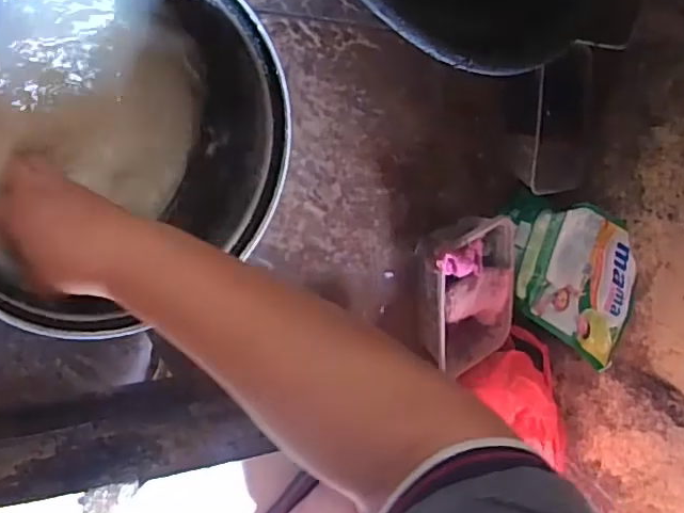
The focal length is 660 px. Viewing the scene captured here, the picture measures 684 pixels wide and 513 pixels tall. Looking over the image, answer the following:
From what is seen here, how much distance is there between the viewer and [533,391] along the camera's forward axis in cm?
76.9

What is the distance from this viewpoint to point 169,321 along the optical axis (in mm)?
338

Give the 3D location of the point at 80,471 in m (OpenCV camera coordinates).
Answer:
(-0.210, 0.182, 0.495)

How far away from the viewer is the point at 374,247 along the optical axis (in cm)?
69.3

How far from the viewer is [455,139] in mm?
708

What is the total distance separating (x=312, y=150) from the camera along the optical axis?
0.598 meters

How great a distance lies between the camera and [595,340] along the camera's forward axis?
0.713 m

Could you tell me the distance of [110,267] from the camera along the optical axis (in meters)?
0.337

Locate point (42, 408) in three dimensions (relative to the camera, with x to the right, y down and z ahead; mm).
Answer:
(-252, 133, 510)

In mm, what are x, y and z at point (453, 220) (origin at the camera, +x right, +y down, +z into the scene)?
(131, -41, 753)

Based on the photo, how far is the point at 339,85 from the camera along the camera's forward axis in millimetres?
596

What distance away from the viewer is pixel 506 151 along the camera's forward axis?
754 mm

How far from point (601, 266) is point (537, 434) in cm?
23.1
